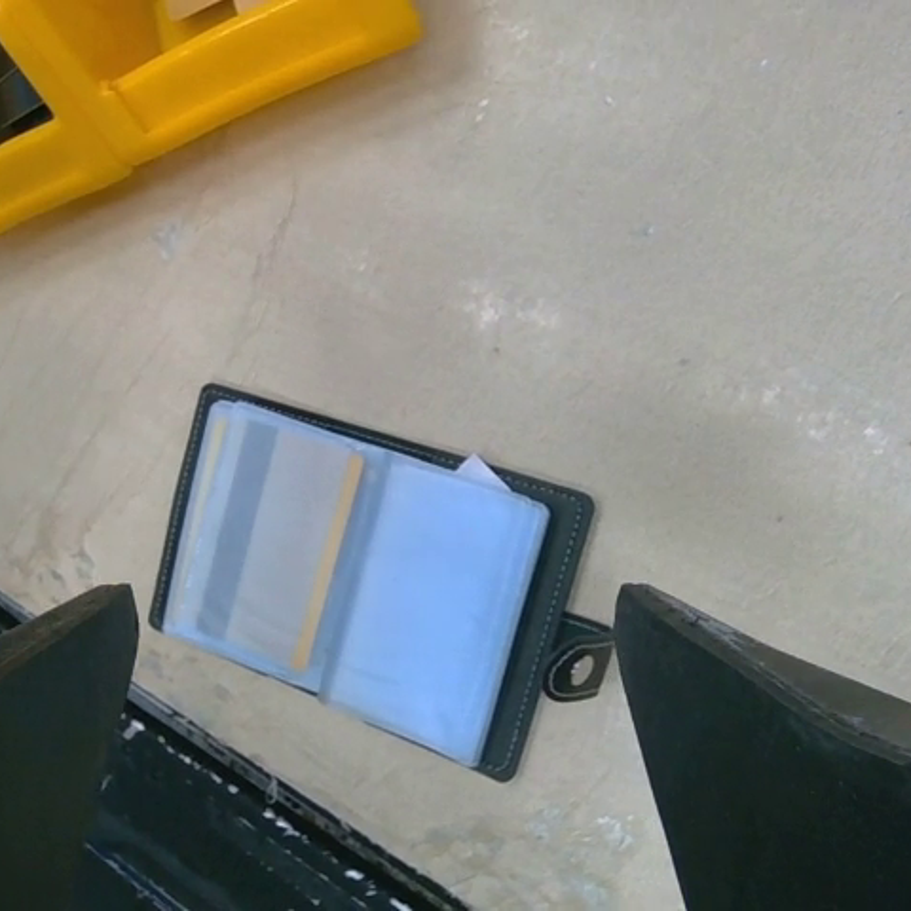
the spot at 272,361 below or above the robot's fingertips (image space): above
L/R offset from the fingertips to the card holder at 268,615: 41 mm to the left
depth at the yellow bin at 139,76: 282 mm
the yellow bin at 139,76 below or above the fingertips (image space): above
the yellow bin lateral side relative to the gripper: left
